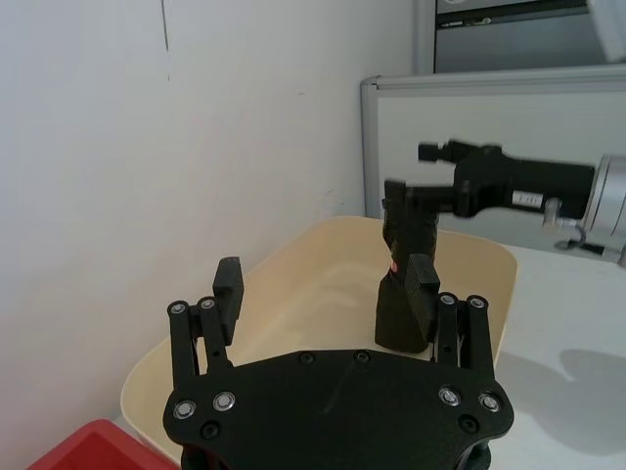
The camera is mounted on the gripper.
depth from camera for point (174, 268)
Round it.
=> Point (174, 268) sits about 16in away.
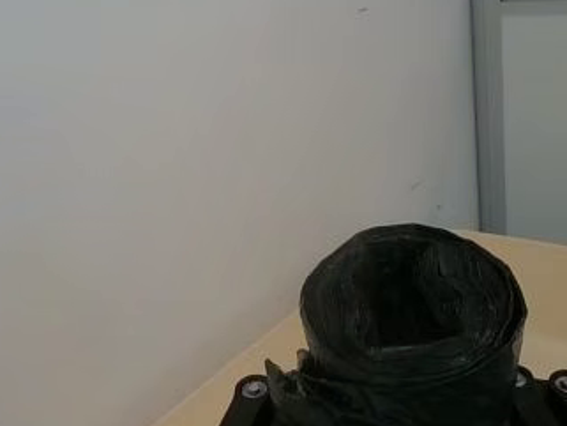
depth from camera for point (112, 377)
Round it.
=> Point (112, 377) sits about 16in away.
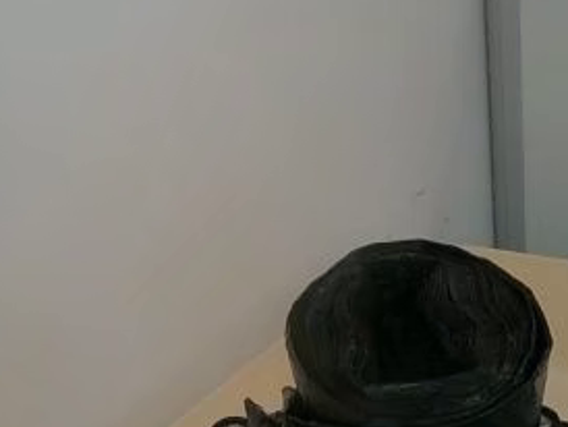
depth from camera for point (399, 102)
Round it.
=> Point (399, 102) sits about 22in away.
